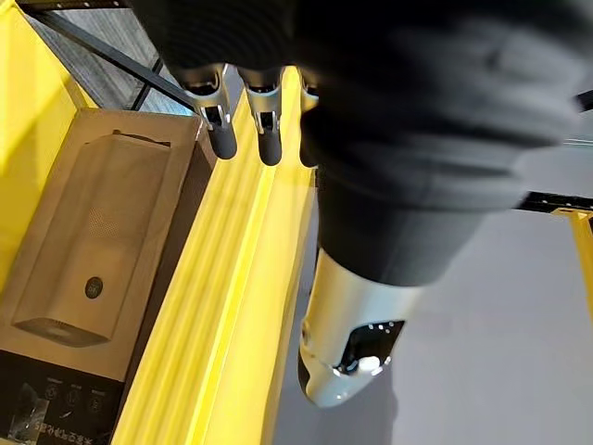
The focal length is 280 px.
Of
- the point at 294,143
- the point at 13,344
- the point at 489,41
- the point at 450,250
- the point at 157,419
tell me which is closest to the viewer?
the point at 489,41

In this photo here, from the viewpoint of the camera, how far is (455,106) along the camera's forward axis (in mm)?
47

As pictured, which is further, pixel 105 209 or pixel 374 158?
pixel 105 209

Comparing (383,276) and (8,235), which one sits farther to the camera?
(8,235)

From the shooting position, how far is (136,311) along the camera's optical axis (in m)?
0.401

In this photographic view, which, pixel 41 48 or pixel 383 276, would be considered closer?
pixel 383 276

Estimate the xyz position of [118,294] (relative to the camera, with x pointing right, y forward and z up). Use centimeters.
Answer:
(-27.4, 41.2, -9.4)

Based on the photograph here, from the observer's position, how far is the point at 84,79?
0.748 m

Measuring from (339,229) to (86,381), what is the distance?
18.89 inches

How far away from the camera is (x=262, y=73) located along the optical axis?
0.111 m

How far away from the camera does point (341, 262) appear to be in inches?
2.90

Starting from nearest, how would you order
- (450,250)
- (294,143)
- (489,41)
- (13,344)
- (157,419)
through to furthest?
(489,41) → (450,250) → (157,419) → (294,143) → (13,344)

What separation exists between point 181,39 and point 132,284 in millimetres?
430

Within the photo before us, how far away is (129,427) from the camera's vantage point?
0.567 ft

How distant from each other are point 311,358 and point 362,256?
0.160ft

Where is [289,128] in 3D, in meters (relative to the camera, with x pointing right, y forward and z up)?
(-0.017, 0.312, 0.114)

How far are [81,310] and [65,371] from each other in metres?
0.083

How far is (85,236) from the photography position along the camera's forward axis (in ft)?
1.491

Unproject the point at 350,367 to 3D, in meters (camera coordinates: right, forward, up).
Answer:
(0.015, 0.091, -0.045)

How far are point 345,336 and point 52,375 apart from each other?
0.504m

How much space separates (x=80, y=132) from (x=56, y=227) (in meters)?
0.195

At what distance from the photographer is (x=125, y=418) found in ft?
0.577

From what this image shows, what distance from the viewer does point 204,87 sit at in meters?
0.118
